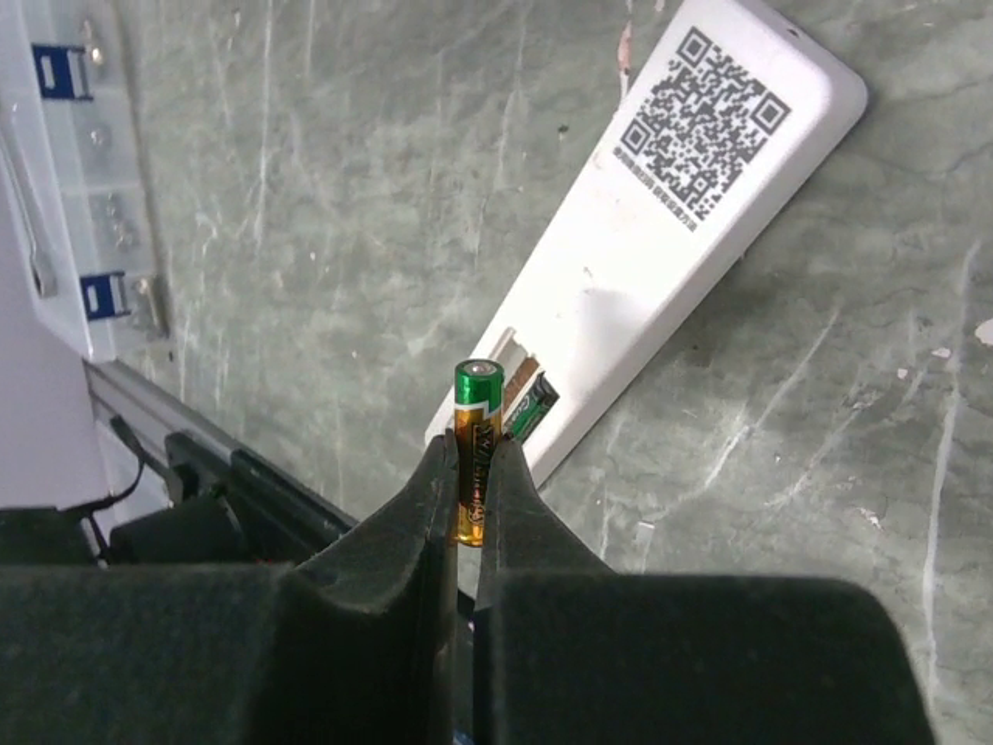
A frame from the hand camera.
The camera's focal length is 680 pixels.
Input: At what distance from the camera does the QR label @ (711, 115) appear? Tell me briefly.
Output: The QR label @ (711, 115) lies at roughly 12.4 cm from the camera.
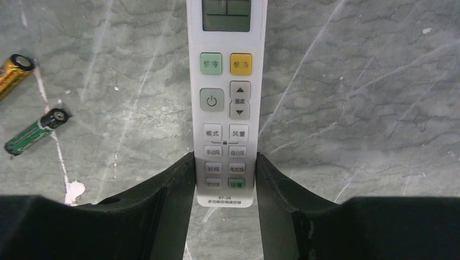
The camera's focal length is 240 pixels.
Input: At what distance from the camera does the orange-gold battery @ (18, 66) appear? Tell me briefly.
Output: The orange-gold battery @ (18, 66) lies at roughly 12.1 cm from the camera.
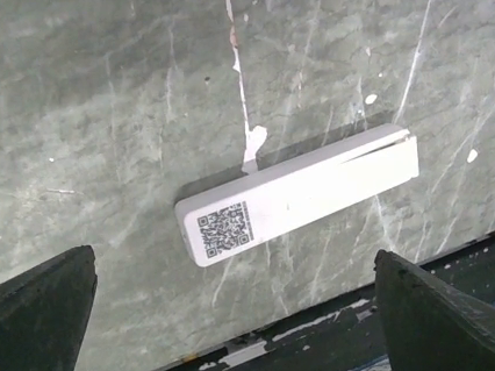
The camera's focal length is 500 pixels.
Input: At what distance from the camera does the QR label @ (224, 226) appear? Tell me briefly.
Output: The QR label @ (224, 226) lies at roughly 27.3 cm from the camera.
